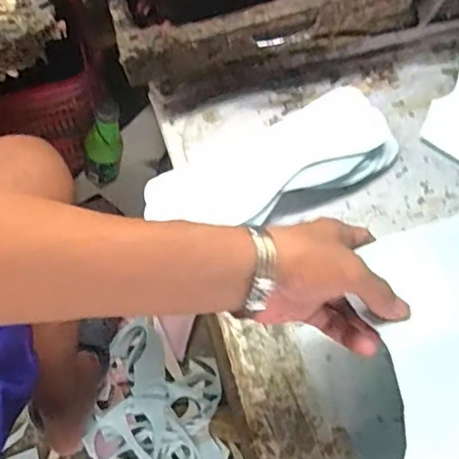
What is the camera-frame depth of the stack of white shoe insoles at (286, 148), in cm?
59.5
